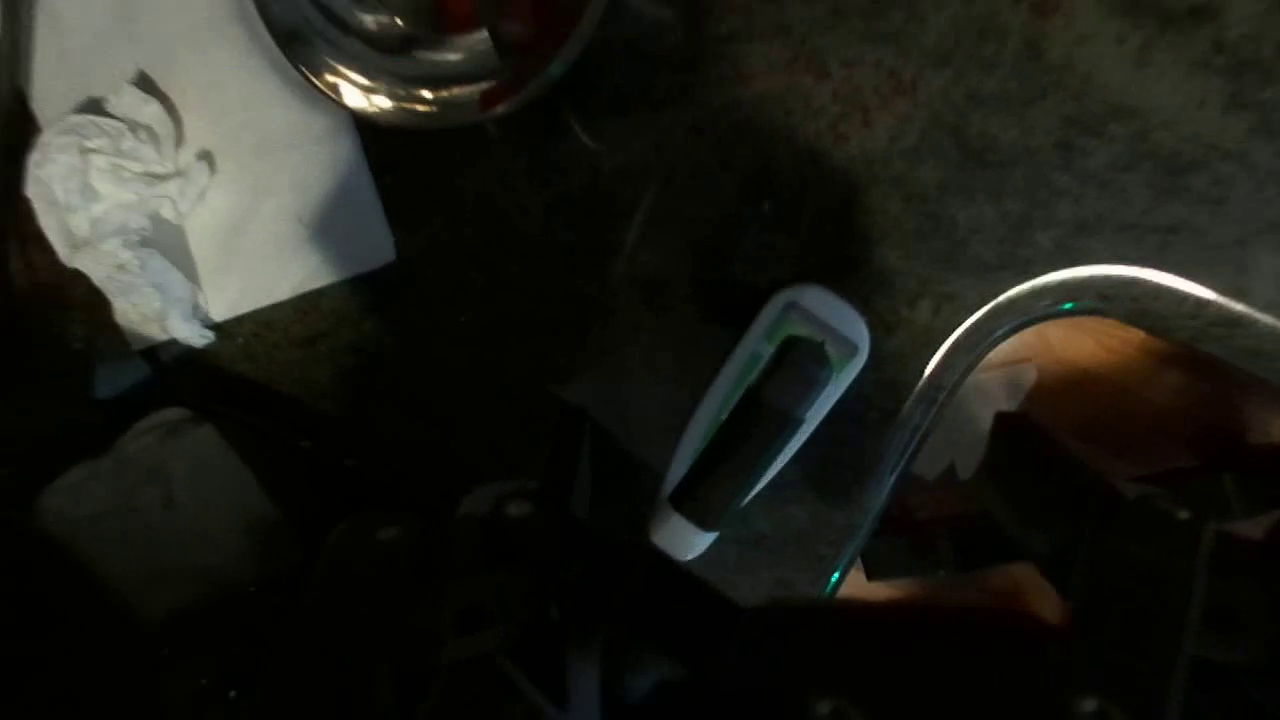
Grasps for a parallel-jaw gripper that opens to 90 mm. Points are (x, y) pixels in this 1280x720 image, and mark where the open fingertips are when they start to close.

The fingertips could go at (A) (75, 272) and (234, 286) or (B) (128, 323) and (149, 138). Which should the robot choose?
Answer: A

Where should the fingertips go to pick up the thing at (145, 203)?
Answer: [[84, 278], [221, 199]]

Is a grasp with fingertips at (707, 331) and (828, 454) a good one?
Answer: Yes

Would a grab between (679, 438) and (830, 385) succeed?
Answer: No

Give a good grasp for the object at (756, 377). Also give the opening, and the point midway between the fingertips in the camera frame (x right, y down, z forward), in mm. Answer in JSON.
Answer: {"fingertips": [[691, 360], [813, 466]], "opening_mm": 55, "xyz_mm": [36, 17, 249]}

